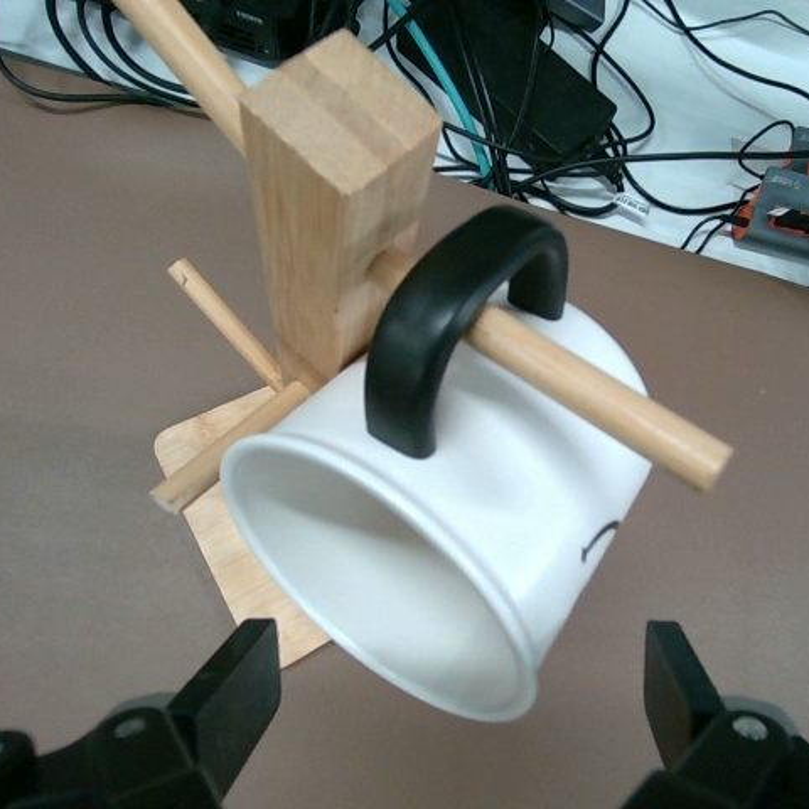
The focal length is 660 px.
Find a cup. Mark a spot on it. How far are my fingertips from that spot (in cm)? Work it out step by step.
Where the fingertips would meet: at (461, 658), depth ≈ 16.4 cm
Cup: at (491, 589), depth ≈ 13.0 cm
Ahead = object depth - fingertip depth = 13.0 - 16.4 = -3.4 cm
Right of the fingertips ≈ 0.8 cm
Down from the fingertips ≈ -2.7 cm
Total distance = √(ahead² + right² + down²) = √((-3.4)² + 0.8² + (-2.7)²) = 4.4 cm
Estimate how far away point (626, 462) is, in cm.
16.6
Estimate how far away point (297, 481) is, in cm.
17.7
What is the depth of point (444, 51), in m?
0.52
